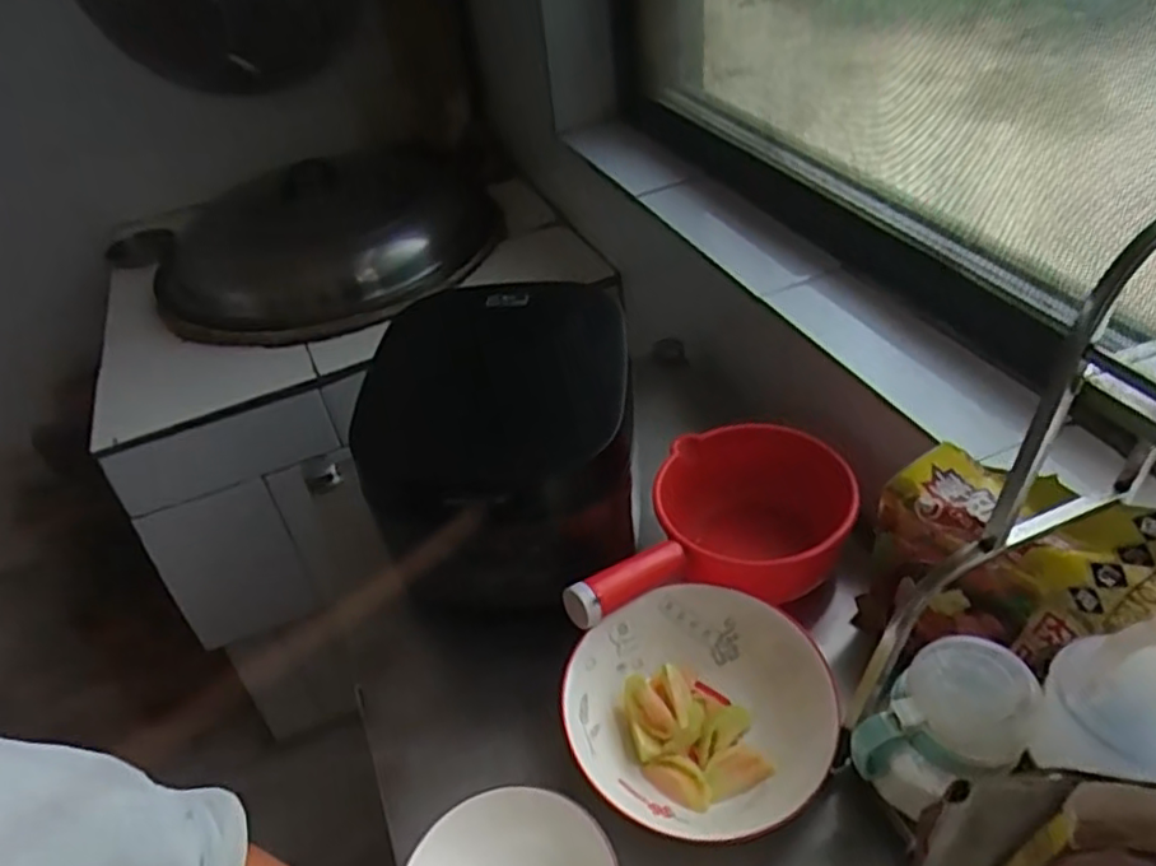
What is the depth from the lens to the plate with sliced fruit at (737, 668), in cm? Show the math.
Opposite edges: (560, 713), (840, 713)
True size parallel to the image plane: about 21.5 cm
Apparent size = 840 - 560 = 280 px
Focal length: about 770 px
Distance from the camera = focal length * true size / apparent size = 770 * 21.5 / 280 = 59.1 cm
